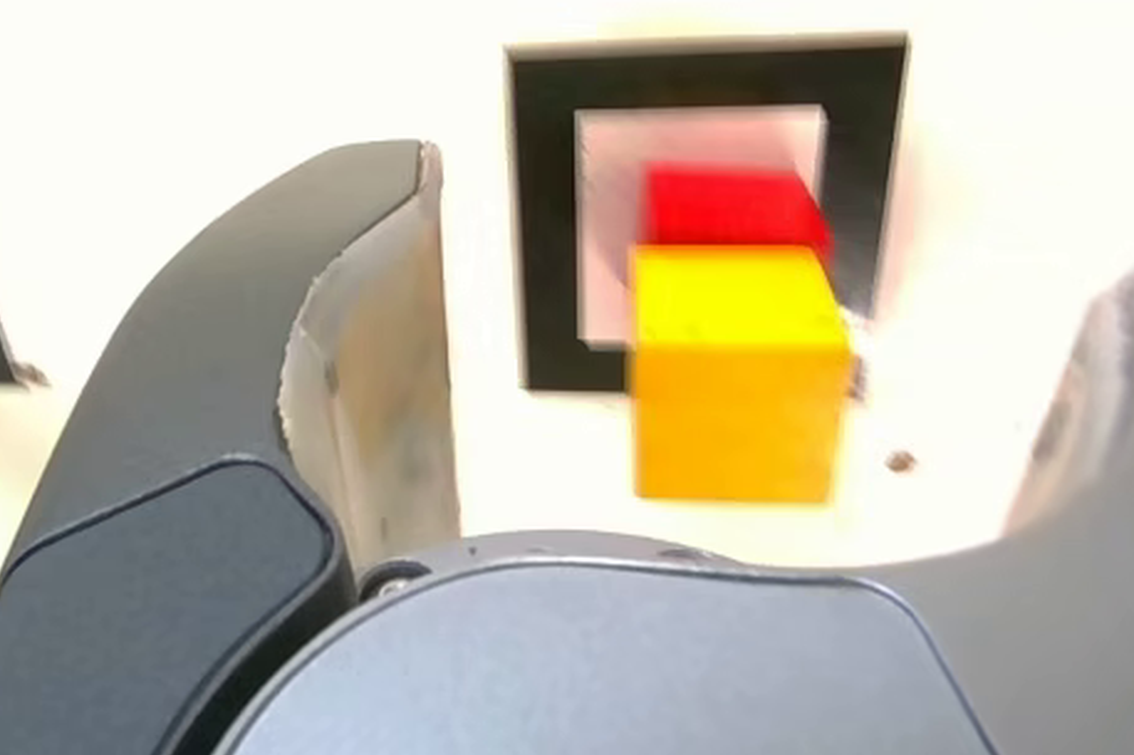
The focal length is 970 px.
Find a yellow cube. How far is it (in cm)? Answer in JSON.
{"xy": [744, 345], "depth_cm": 18.9}
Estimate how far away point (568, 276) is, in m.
0.275
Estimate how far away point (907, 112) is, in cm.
23.9
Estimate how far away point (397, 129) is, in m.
0.263
